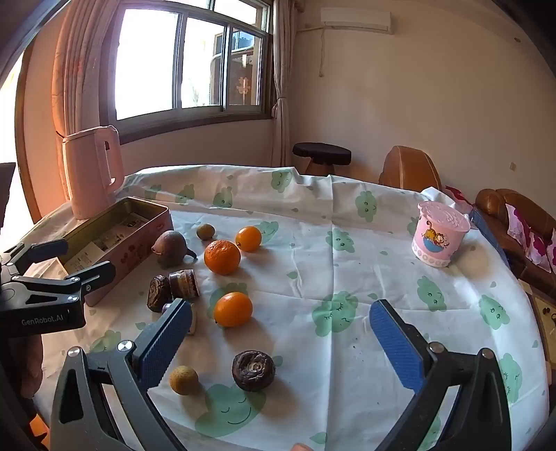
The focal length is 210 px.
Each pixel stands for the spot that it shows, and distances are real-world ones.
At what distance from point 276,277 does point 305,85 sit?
2.562 metres

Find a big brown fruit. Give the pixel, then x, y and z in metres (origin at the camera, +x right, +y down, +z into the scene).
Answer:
(172,248), at (-0.139, 0.012, 0.251)

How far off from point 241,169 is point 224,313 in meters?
0.336

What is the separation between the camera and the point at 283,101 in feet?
6.483

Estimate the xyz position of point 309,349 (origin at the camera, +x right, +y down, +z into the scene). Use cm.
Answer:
(2.8, 10.7, 18.5)

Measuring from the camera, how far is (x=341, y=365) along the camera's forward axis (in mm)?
169

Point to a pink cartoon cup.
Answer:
[439, 236]

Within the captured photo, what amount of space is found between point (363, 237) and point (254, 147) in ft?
6.535

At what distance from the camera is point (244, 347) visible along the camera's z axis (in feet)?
0.606

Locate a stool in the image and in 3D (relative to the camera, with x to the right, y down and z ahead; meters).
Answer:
(321,154), at (0.393, -0.797, 1.883)

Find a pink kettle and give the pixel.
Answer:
(92, 170)

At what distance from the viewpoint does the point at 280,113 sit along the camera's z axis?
6.711 ft

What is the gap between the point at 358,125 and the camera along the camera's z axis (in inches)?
80.11

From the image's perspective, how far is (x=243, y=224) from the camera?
0.369 meters

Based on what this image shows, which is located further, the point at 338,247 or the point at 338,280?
the point at 338,247

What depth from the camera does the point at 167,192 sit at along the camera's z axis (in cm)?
42.9

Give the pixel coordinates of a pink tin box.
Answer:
(115,260)

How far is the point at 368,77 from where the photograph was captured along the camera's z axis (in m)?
1.687

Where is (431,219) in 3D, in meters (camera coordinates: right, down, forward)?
(0.232, -0.030, 0.268)

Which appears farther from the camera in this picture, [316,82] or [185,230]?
[316,82]

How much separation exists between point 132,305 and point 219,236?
176 mm

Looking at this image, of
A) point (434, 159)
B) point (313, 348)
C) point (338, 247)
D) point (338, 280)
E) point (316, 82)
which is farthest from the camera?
point (316, 82)
